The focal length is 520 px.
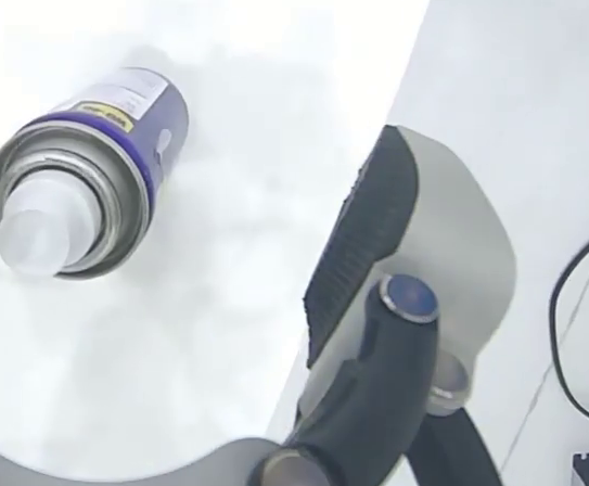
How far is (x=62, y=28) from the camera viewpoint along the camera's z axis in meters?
0.18

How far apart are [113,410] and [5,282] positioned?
0.08 m

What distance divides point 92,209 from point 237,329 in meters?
0.15

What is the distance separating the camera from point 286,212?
0.747 feet

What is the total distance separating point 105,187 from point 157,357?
0.16m

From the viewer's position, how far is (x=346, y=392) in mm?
78

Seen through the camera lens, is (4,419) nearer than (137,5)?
No

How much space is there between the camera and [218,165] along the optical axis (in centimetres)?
21.6

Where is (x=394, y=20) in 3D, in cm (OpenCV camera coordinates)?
(3.7, -7.7, 19.3)

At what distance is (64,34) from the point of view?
186 mm

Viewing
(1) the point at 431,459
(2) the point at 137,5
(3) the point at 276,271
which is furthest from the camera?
(3) the point at 276,271

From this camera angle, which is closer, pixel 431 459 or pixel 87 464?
pixel 431 459

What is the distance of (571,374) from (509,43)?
50.4 centimetres

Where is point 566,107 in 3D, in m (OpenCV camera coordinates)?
(0.352, -0.176, 0.786)

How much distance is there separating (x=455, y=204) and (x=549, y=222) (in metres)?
0.83

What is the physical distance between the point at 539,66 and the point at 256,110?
66.8cm

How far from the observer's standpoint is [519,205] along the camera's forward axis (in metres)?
0.84

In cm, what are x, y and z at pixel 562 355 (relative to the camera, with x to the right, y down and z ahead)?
(37.4, 15.4, 95.1)

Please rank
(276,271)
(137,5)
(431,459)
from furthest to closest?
1. (276,271)
2. (137,5)
3. (431,459)

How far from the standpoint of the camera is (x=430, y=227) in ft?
0.30

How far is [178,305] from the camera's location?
24.8 cm

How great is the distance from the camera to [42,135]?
113 mm
